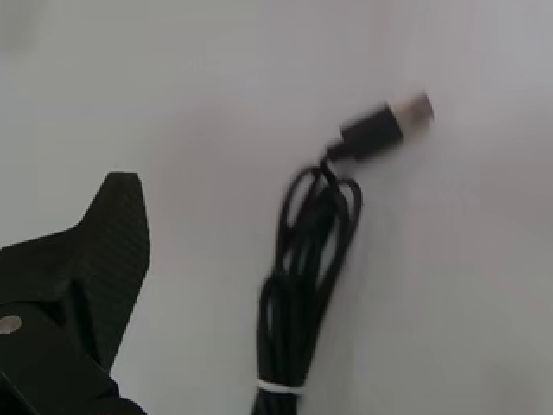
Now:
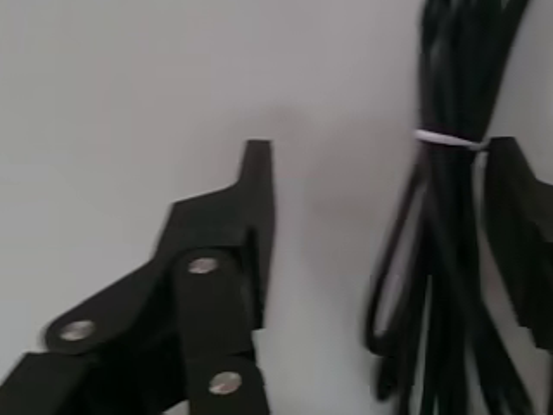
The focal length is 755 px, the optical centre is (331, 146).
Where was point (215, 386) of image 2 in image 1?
on the gripper
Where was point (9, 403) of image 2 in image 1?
on the gripper
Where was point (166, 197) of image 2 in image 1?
out of view
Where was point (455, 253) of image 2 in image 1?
out of view
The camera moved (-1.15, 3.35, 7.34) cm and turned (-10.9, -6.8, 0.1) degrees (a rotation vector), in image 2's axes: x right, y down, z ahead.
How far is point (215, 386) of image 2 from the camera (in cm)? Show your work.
Same point in image 1: it moves with the camera, so can't triangulate
Depth ~ 9.3 cm
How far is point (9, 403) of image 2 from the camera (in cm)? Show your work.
Same point in image 1: it moves with the camera, so can't triangulate
Depth ~ 9.1 cm
